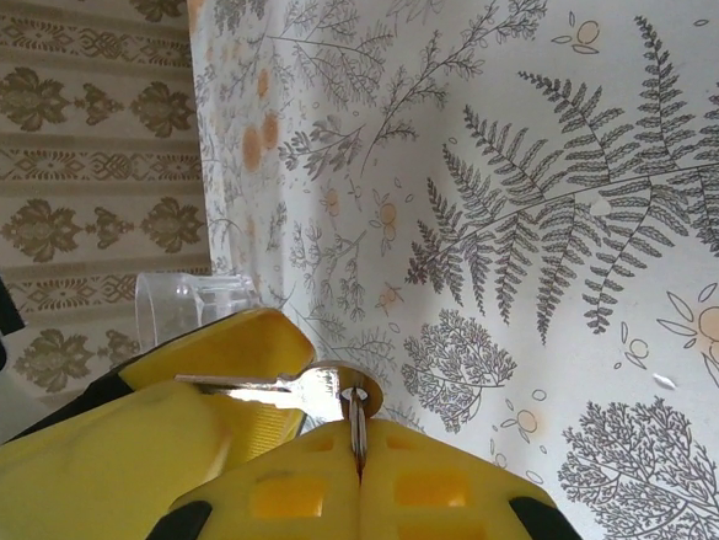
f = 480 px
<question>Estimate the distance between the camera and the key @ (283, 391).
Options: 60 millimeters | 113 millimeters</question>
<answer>113 millimeters</answer>
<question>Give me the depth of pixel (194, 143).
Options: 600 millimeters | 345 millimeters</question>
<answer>600 millimeters</answer>
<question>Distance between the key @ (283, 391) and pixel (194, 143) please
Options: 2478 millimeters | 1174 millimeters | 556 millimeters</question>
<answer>556 millimeters</answer>
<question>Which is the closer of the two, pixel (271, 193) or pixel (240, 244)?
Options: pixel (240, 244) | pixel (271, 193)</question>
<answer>pixel (271, 193)</answer>
